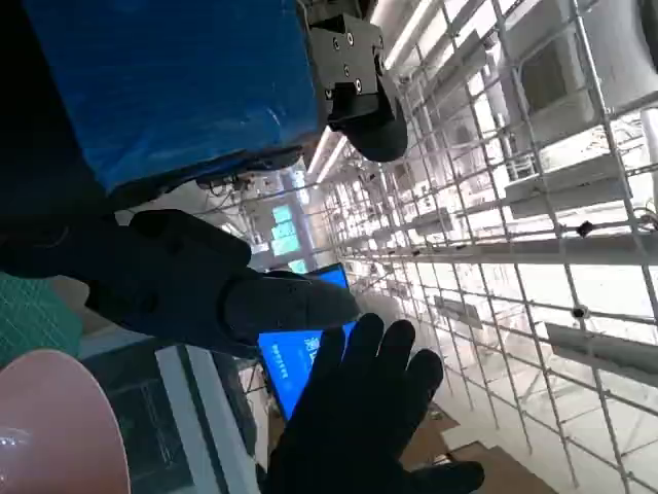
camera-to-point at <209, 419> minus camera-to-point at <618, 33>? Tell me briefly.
-1.18 m, approximately.
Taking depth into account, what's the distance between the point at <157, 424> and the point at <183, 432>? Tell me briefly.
0.37 m
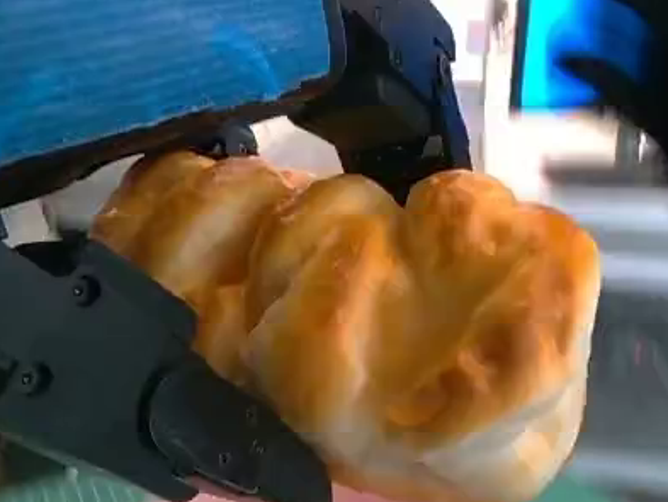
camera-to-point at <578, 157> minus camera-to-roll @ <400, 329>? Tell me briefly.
1.19 m, approximately.
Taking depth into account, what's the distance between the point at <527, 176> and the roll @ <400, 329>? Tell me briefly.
1.12 m
